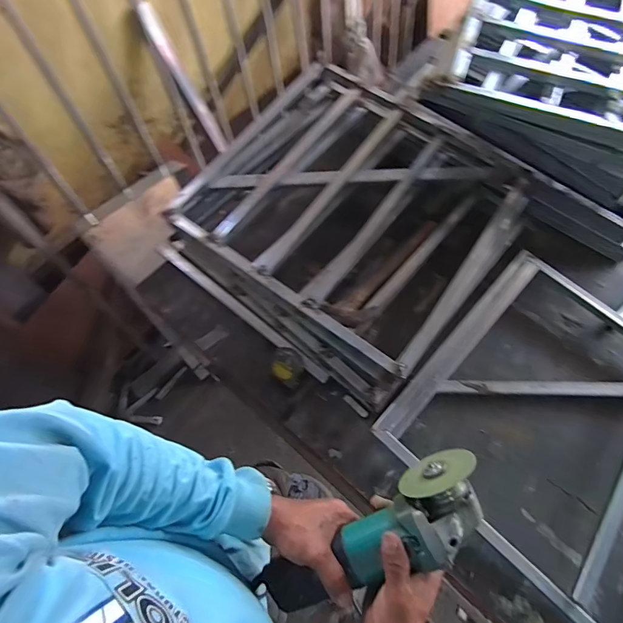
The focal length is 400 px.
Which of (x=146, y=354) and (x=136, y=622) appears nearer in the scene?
(x=136, y=622)

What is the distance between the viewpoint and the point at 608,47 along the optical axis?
820 mm

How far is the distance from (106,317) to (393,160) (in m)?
0.98

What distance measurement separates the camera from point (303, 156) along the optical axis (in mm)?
857

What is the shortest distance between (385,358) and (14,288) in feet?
3.28

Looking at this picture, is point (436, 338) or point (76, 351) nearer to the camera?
point (436, 338)

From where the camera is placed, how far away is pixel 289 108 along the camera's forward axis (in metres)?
0.91

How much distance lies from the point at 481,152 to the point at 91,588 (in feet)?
3.08

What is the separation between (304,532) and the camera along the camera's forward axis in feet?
1.42

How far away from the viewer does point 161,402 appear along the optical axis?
4.540 feet

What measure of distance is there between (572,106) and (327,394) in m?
0.70

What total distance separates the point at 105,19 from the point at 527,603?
1.38m

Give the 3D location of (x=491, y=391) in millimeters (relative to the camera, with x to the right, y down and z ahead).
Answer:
(331, 148, 737)

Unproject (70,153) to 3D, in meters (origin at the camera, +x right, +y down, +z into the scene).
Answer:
(-0.601, -0.394, 0.999)

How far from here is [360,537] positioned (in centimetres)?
44.2

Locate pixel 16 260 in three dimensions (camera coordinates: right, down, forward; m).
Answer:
(-0.830, -0.142, 1.127)

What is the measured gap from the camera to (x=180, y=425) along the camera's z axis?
4.491ft

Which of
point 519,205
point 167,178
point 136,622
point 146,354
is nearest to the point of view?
point 136,622

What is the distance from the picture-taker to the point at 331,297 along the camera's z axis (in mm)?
792

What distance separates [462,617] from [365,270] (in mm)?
1063

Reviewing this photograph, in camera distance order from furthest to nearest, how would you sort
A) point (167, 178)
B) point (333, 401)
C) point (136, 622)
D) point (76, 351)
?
1. point (76, 351)
2. point (167, 178)
3. point (333, 401)
4. point (136, 622)

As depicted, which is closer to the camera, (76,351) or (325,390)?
(325,390)

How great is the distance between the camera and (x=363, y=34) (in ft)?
4.17
